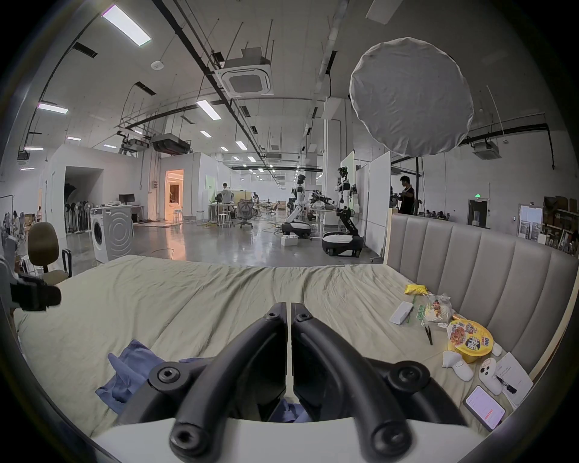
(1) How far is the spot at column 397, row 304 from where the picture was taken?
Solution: 0.578 m
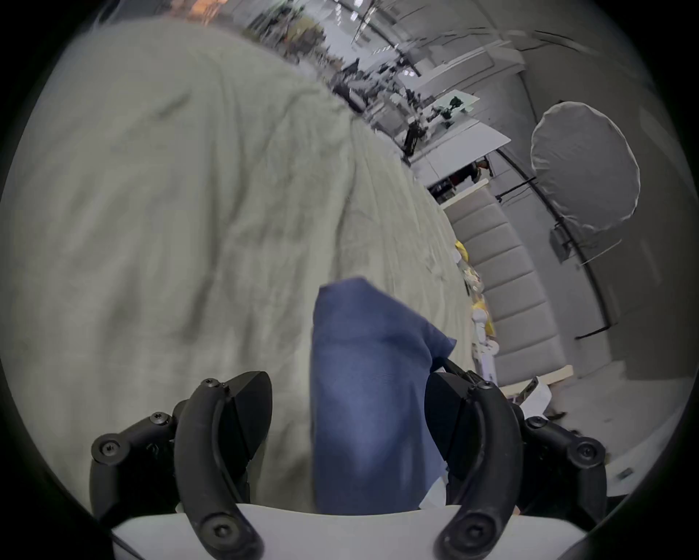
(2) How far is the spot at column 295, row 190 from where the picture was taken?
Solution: 0.188 m
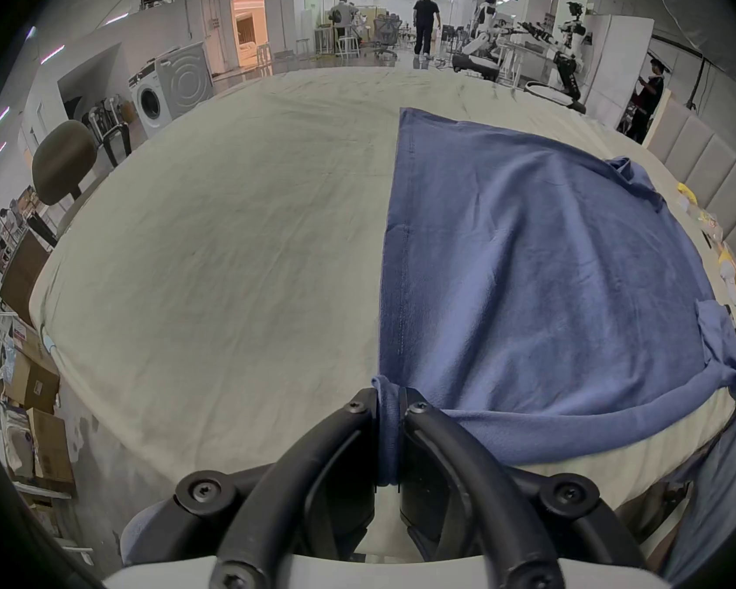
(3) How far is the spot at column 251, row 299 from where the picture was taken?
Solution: 0.176 m
